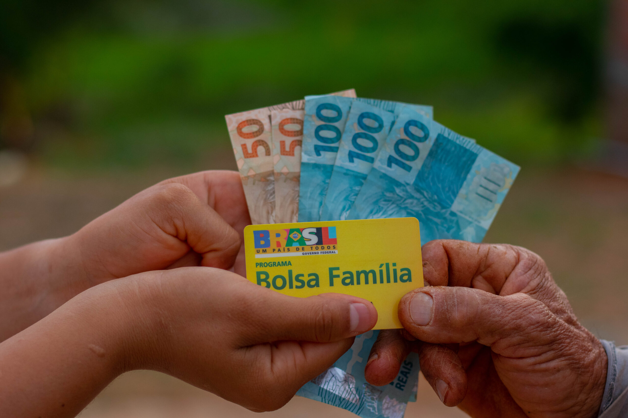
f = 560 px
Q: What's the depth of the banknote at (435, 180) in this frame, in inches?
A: 11.6 inches
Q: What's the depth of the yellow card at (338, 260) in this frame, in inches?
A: 9.6 inches
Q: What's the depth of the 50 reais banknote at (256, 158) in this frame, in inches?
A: 11.8 inches
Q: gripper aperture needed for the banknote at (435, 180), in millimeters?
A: 72 millimeters
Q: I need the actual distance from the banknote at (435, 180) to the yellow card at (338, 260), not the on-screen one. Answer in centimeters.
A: 8.2 centimeters
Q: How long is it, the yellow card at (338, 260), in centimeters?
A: 7.7 centimeters
